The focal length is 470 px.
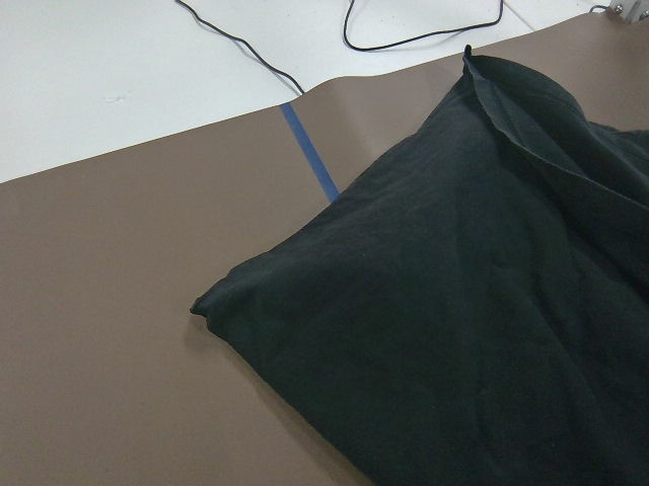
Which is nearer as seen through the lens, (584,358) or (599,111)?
(584,358)

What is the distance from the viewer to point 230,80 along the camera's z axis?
60.2cm

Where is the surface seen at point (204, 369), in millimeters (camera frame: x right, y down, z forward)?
(-77, 79, 301)

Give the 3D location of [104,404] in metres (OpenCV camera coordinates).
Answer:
(-0.136, 0.098, 0.290)

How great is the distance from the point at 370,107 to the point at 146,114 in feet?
0.964

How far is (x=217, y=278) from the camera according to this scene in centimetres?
33.5

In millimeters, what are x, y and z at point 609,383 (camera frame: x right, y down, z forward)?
(177, 85, 292)

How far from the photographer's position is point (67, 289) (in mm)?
331

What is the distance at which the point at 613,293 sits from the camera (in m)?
0.324

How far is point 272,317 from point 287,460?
0.279ft

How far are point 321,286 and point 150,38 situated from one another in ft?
1.687

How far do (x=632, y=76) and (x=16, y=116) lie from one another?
673 mm

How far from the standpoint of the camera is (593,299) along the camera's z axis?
0.321m

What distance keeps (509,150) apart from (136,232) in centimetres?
29.7

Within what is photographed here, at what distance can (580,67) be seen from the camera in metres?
0.453

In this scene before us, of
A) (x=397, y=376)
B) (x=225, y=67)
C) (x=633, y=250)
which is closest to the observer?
(x=397, y=376)

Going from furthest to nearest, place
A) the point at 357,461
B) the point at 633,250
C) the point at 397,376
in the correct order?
the point at 633,250 > the point at 397,376 > the point at 357,461

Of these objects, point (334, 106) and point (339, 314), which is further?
point (334, 106)

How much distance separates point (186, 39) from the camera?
0.644 meters

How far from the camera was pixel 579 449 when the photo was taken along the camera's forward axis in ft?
0.894

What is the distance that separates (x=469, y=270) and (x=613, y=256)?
4.16 inches

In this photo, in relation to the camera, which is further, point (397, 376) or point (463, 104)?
point (463, 104)

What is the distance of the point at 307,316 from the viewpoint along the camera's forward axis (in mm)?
304
